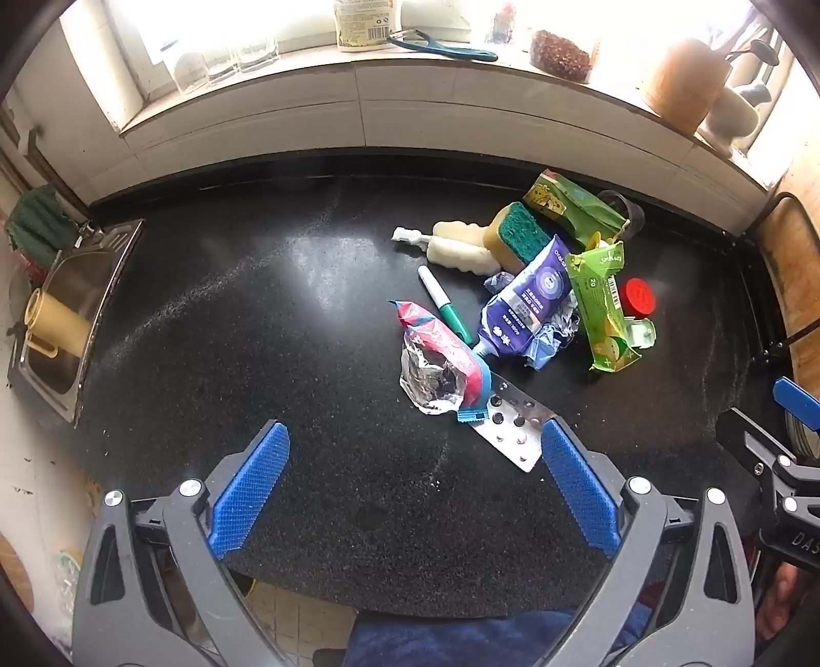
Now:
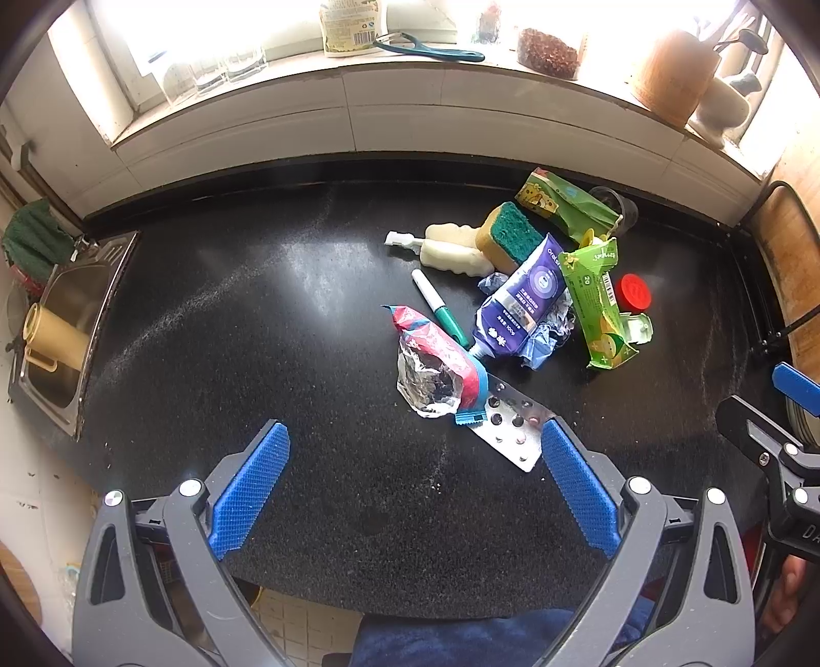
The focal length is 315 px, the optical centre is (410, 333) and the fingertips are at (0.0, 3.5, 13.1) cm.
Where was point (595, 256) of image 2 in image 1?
[601, 259]
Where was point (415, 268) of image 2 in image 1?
[421, 264]
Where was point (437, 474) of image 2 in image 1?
[437, 471]
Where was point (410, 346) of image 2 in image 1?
[415, 342]
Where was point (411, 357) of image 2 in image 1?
[415, 353]
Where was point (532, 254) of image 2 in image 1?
[539, 255]
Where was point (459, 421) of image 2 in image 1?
[461, 419]
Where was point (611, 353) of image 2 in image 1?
[614, 356]
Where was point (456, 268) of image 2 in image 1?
[462, 266]
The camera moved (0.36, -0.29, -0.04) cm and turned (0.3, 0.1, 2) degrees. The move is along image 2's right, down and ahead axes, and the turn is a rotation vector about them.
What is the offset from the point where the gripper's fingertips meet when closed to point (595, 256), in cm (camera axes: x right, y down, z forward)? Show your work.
Match in image 1: (601, 259)
Lens distortion: too large to triangulate
Depth ~ 24.1 cm
Right of the camera ~ 16.5 cm
Down from the camera ~ -6.9 cm
From the fingertips = (right, down, depth) - fingertips = (16.5, -6.9, 24.1) - (0.0, 3.5, 13.1) = (16.5, -10.4, 11.0) cm
Between the fingers? no
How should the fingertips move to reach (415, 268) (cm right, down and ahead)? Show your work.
Match in image 1: (421, 264)
Lens distortion: small
With the camera's turn undone = (421, 264) rotated by (-0.3, -0.1, -2) degrees = (418, 265)
Shift in x = 418 - 415 = 3 px, too small to triangulate
Depth ~ 34.0 cm
Right of the camera = (x - centre x) * depth / focal length = (415 - 410) * 34.0 / 315 = 0.5 cm
Down from the camera = (y - centre y) * depth / focal length = (268 - 333) * 34.0 / 315 = -7.0 cm
From the fingertips = (right, down, depth) - fingertips = (0.5, -7.0, 34.0) - (0.0, 3.5, 13.1) = (0.5, -10.5, 20.9) cm
Between the fingers? no
